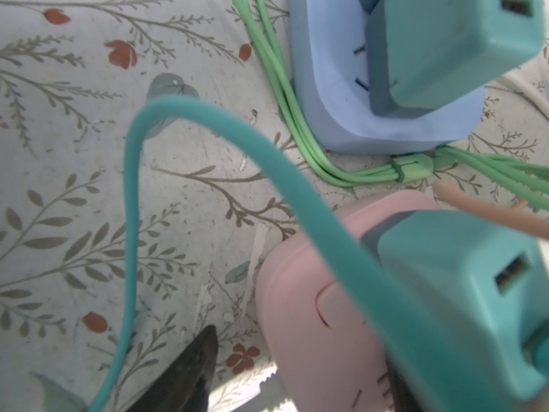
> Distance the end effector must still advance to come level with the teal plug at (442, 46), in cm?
roughly 1.4 cm
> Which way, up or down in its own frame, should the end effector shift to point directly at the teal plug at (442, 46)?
up
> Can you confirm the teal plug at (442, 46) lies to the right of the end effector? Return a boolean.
true
